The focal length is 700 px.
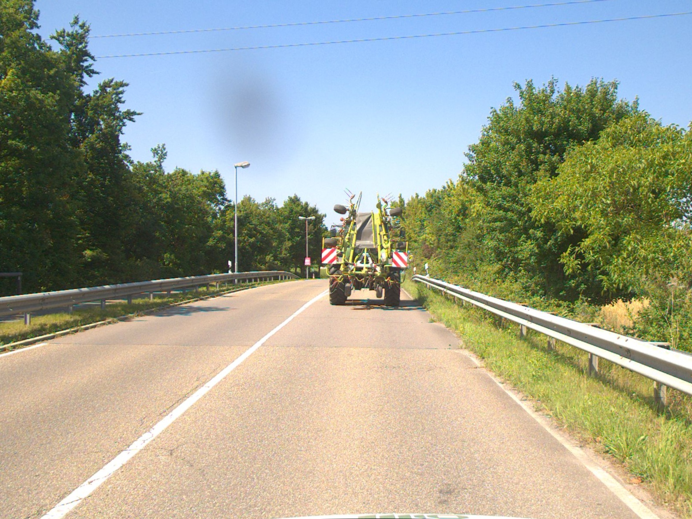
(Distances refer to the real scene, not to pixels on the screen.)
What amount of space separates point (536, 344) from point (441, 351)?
5.27 feet

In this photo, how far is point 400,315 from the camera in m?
19.5

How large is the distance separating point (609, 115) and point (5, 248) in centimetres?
1919

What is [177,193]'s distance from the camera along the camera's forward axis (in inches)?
1608

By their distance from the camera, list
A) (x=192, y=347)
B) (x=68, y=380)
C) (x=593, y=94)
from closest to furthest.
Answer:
(x=68, y=380) → (x=192, y=347) → (x=593, y=94)

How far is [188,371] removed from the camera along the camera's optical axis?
947 cm

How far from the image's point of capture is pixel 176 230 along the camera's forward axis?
138 ft

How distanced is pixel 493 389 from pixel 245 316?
10914mm

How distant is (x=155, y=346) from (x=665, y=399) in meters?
8.38

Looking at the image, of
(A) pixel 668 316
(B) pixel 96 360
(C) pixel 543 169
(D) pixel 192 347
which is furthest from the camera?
(C) pixel 543 169

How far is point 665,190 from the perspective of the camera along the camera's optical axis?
43.9ft

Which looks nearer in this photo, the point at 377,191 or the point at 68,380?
the point at 68,380

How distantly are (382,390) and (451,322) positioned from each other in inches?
326

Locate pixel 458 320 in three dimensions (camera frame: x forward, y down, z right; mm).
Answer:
(15952, 1344, 2584)

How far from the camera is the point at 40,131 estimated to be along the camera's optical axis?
21.9 m

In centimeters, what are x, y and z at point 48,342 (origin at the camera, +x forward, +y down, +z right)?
(1249, 139, -520)

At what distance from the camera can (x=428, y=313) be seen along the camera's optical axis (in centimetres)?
2013

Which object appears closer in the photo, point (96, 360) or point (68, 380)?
point (68, 380)

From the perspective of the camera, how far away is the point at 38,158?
22066 millimetres

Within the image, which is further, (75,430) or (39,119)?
(39,119)

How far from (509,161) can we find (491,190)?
5.07ft

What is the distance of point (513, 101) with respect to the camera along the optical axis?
23224 millimetres

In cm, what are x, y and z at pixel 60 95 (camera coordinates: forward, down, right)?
(2185, -480, -876)
